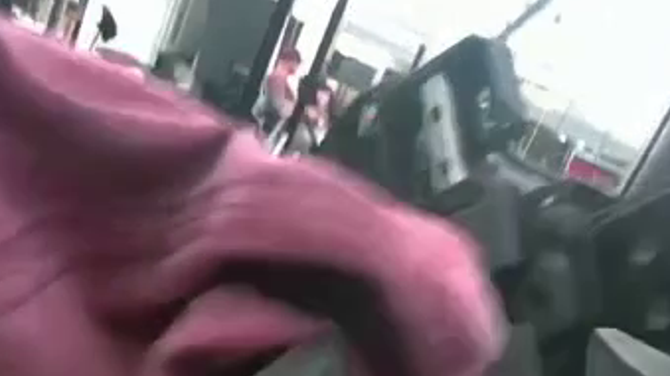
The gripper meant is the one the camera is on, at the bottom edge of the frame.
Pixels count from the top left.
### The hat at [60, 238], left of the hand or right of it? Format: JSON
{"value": "left"}

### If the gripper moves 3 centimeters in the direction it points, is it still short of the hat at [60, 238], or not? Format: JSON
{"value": false}

